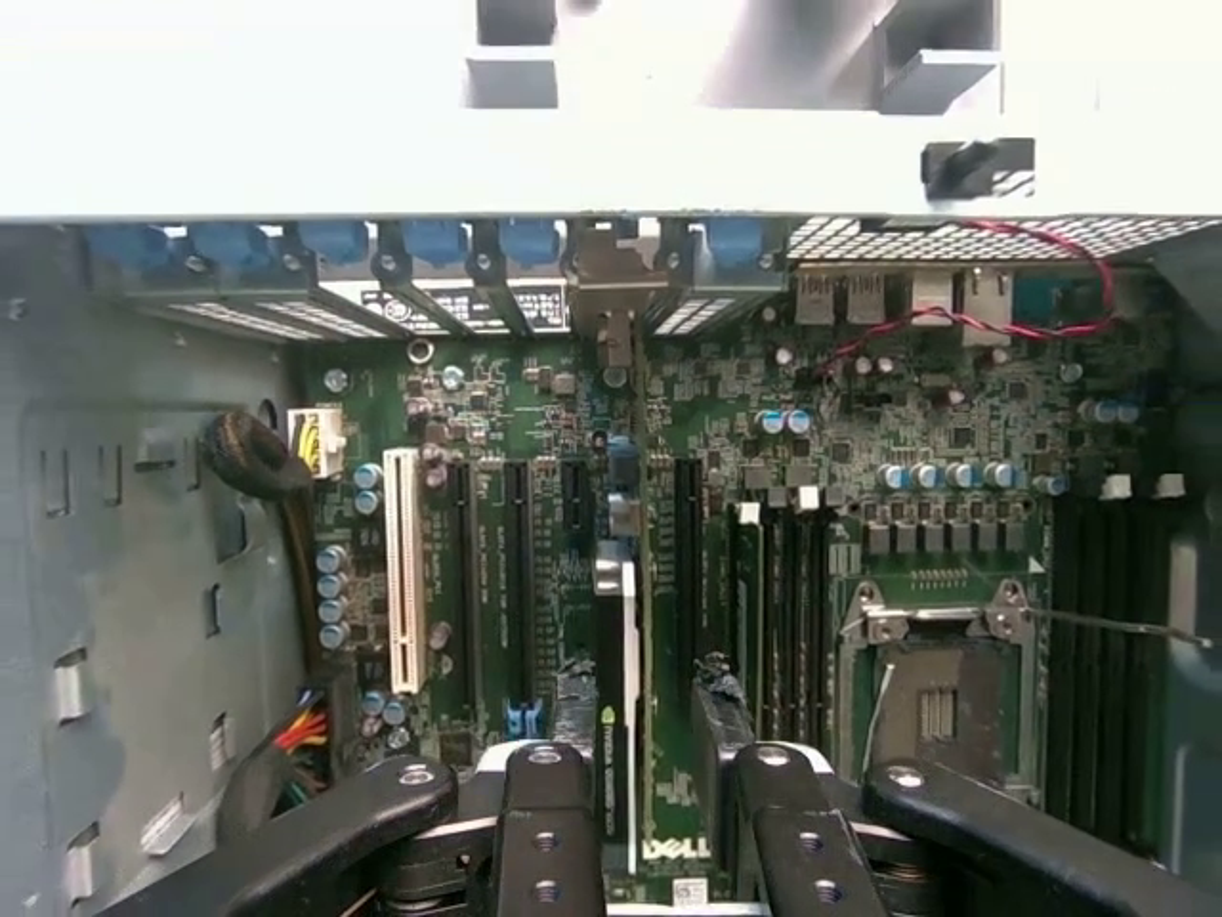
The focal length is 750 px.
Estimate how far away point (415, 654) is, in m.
0.263
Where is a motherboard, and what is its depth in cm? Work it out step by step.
Location: (795, 505)
Endpoints: (327, 650), (1077, 538)
Size in pixels = sqrt((1077 - 327)**2 + (650 - 538)**2) = 758 px
Physical size ~ 28.2 cm
Depth = focal length * physical size / size in pixels = 750 * 28.2 / 758 = 27.9 cm
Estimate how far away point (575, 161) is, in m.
0.121
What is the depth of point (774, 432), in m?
0.275
